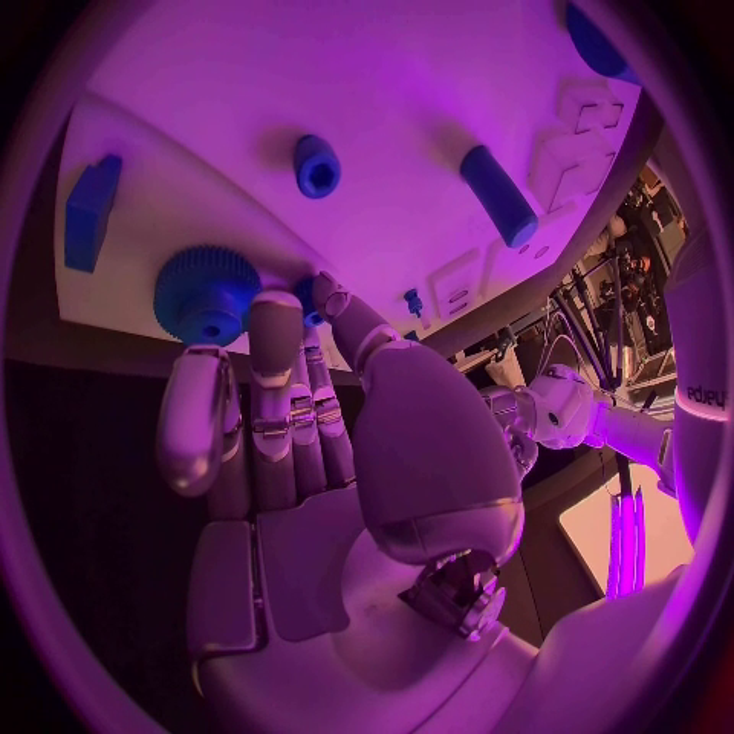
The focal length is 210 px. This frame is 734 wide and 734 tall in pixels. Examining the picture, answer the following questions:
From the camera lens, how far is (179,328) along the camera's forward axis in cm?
7.8

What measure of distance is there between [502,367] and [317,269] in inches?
72.87

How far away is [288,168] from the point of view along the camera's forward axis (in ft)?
0.183

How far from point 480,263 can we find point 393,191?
13.3 cm

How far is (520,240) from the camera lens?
63 mm

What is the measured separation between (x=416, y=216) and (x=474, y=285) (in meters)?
0.139

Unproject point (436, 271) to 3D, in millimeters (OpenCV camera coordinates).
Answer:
(65, -66, 164)

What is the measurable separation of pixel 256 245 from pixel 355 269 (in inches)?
2.53

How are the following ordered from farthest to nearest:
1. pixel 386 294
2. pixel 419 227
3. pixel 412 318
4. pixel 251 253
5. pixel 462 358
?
pixel 462 358, pixel 412 318, pixel 386 294, pixel 419 227, pixel 251 253

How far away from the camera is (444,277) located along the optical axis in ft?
0.543

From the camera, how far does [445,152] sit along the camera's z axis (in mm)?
64

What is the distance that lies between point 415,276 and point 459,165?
0.298 ft

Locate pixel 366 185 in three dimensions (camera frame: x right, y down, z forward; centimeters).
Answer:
(0.2, -6.1, 7.4)

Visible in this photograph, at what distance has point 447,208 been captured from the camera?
0.323 ft

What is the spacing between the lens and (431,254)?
0.459 ft

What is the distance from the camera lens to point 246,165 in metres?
0.049

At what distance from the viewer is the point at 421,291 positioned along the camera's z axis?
7.33 inches

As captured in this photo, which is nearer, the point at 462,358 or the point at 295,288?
the point at 295,288

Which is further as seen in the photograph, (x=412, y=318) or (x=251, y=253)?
(x=412, y=318)

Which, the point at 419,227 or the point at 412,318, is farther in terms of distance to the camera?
the point at 412,318

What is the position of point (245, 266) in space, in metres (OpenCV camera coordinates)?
(-0.056, -0.039, 0.086)

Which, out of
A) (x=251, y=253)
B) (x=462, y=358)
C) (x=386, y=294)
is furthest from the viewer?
(x=462, y=358)

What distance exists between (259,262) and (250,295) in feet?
0.048
